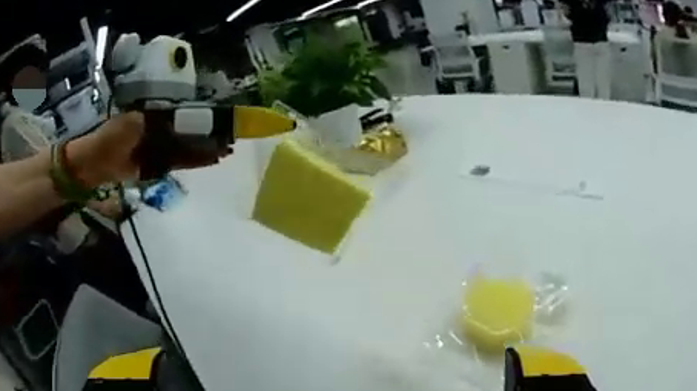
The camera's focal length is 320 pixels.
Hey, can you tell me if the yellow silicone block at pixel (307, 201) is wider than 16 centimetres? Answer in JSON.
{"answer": false}
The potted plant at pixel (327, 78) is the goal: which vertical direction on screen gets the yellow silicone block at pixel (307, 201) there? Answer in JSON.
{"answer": "up"}
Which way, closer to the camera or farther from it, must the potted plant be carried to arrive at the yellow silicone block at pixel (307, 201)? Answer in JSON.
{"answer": "closer"}
